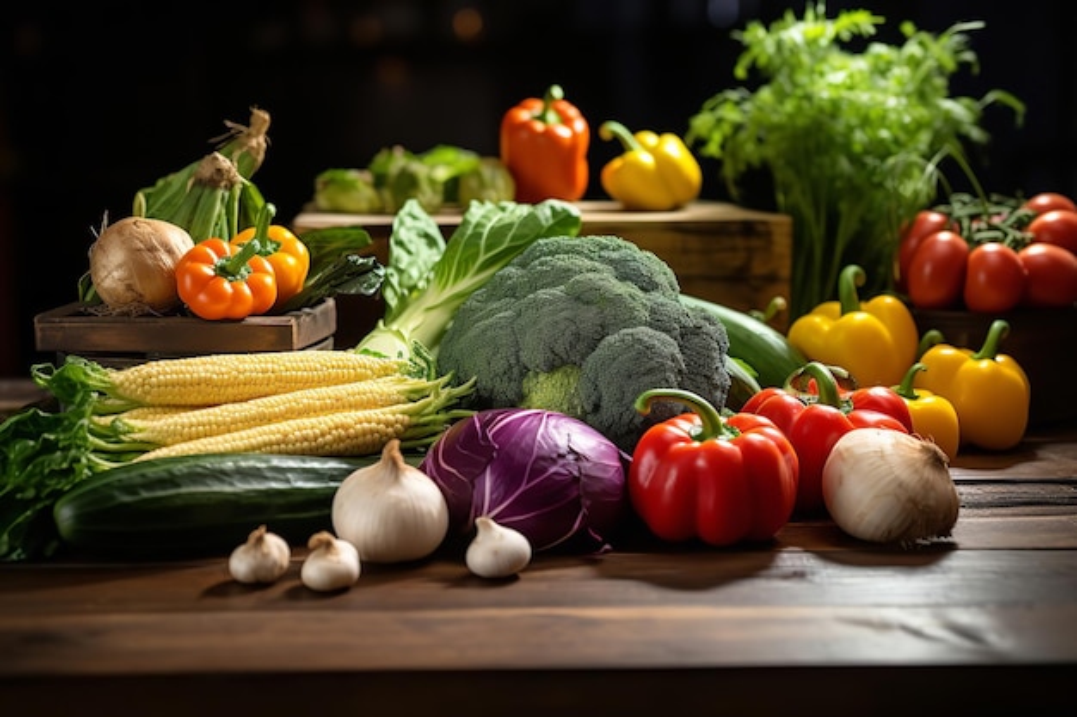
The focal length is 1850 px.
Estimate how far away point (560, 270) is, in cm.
119.3
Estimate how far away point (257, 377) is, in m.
1.112
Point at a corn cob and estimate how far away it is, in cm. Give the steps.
Pixel: (215, 375)
Opposite edges: (40, 386), (425, 368)
Apparent size = sqrt((425 - 40)**2 + (386 - 368)**2) = 385 px
Real size ~ 22.9 cm
Depth = focal length * real size / apparent size = 1850 * 22.9 / 385 = 110.0 cm
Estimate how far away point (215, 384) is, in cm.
110.2
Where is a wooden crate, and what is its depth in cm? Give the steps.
Pixel: (675, 236)
Opposite edges: (300, 232), (792, 250)
Apparent size = sqrt((792 - 300)**2 + (250 - 232)**2) = 492 px
Real size ~ 38.1 cm
Depth = focal length * real size / apparent size = 1850 * 38.1 / 492 = 143.3 cm
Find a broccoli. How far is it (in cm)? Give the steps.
Pixel: (585, 336)
Opposite edges: (451, 325), (726, 346)
Apparent size = sqrt((726 - 451)**2 + (346 - 325)**2) = 276 px
Real size ~ 17.1 cm
Depth = focal length * real size / apparent size = 1850 * 17.1 / 276 = 114.6 cm
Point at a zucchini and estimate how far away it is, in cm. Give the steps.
Pixel: (202, 502)
Opposite edges: (57, 520), (377, 458)
Apparent size = sqrt((377 - 57)**2 + (520 - 458)**2) = 326 px
Real size ~ 17.8 cm
Depth = focal length * real size / apparent size = 1850 * 17.8 / 326 = 101.0 cm
